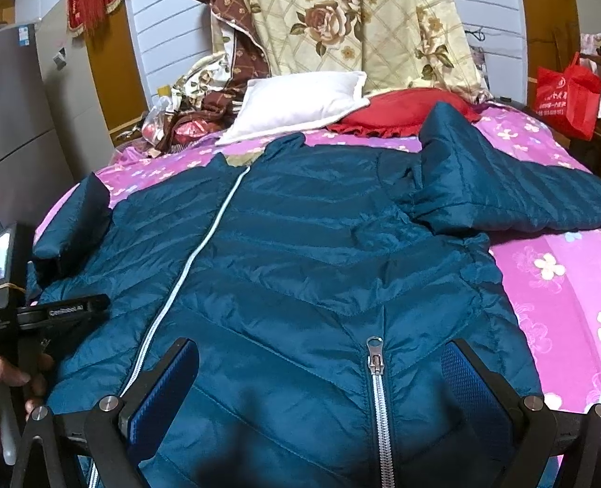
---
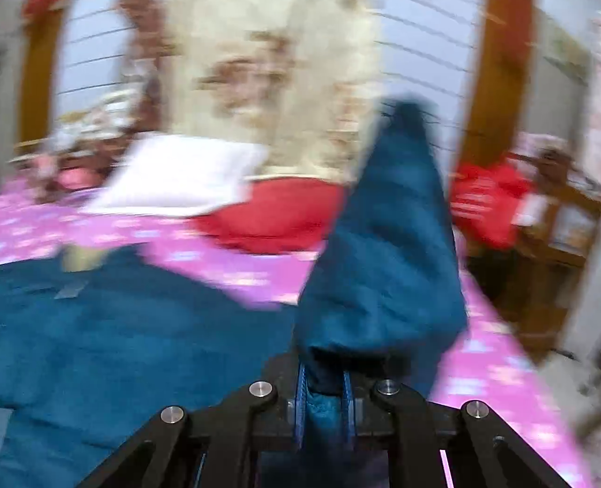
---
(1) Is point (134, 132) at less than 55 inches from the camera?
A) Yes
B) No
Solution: A) Yes
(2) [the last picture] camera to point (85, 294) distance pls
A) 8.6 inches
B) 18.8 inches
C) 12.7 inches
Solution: C) 12.7 inches
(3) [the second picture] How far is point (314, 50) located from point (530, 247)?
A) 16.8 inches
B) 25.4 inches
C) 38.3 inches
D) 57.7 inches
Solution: C) 38.3 inches
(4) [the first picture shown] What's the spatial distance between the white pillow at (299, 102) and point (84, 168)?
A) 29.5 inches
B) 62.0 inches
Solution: B) 62.0 inches
